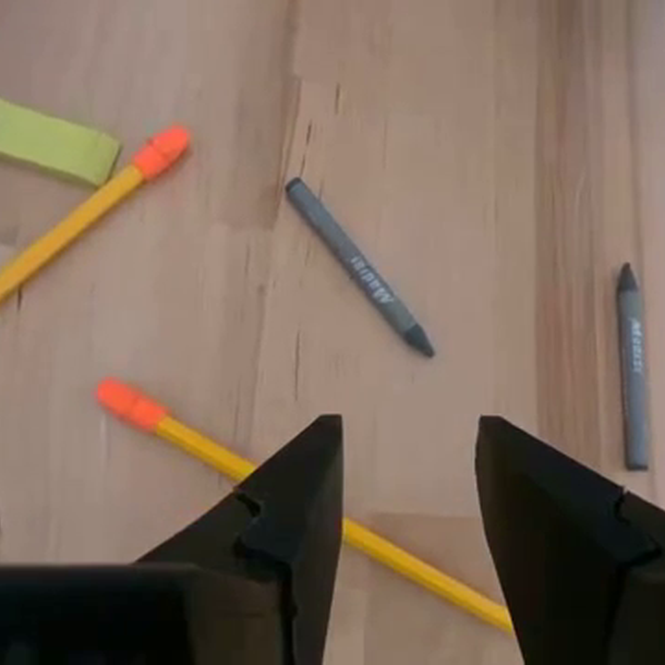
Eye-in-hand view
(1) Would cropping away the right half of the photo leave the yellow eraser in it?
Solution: yes
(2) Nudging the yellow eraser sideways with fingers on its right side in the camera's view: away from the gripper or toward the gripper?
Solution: away from the gripper
